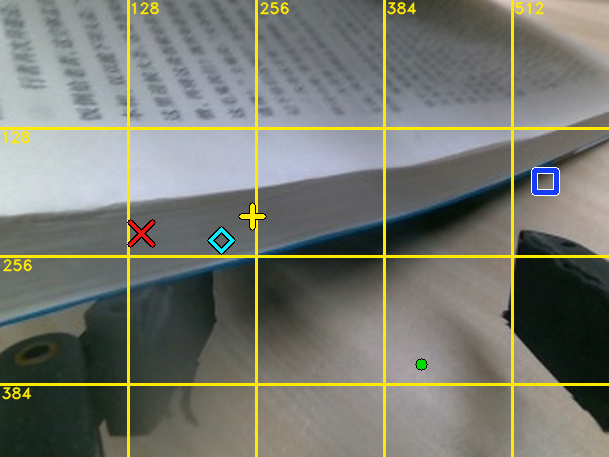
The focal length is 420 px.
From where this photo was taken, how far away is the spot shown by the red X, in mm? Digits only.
71
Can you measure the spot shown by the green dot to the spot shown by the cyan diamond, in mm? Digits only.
69
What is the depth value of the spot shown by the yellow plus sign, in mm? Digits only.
92
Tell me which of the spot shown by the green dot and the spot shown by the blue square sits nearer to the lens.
spot shown by the green dot
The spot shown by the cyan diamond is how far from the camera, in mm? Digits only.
86
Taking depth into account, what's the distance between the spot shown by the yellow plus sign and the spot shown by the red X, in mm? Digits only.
27
